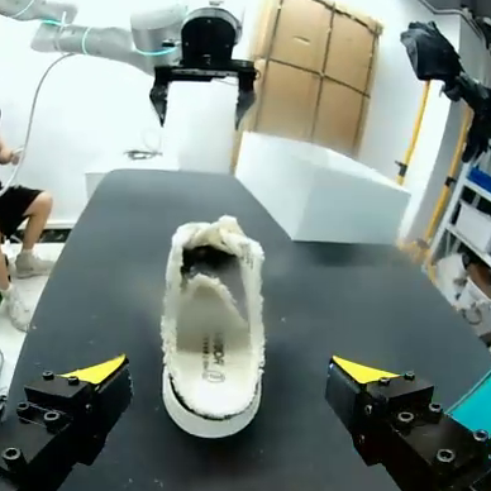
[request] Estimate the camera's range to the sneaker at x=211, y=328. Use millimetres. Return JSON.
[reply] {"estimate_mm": 222}
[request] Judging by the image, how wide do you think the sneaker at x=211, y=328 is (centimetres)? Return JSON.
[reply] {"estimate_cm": 8.0}
